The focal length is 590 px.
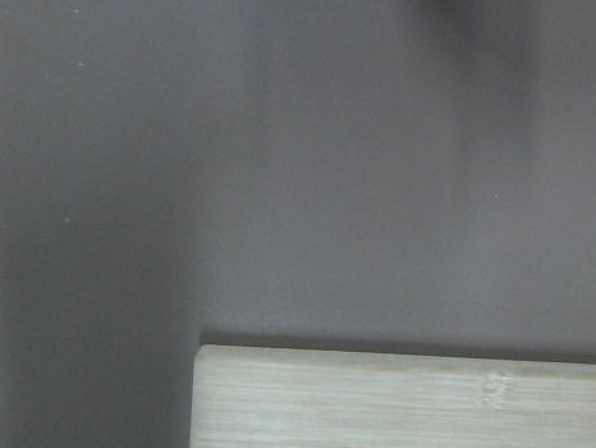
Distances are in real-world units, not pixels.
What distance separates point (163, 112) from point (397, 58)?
11.7cm

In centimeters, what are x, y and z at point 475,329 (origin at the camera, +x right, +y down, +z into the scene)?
(8.9, 5.3, 29.8)

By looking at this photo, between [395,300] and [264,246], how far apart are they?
0.233ft

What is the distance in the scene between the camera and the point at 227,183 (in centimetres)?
29.2

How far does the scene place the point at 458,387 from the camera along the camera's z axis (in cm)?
28.6

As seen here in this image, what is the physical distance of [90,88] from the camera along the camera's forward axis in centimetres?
28.7

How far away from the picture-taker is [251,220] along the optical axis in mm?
294

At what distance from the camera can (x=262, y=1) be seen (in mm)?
280

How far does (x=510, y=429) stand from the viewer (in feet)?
0.942

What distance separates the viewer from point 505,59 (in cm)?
28.1

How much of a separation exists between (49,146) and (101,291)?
0.246ft

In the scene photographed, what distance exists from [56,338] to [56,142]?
0.317 ft

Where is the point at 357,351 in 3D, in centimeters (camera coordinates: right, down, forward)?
(3.0, 6.4, 30.1)

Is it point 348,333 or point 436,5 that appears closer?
point 436,5

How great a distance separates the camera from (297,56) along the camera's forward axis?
28.3 cm

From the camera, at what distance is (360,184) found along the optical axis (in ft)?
0.952

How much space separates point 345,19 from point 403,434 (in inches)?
7.94

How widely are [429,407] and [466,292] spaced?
0.058 metres

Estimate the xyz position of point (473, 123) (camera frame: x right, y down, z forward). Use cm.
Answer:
(8.7, -4.9, 28.5)
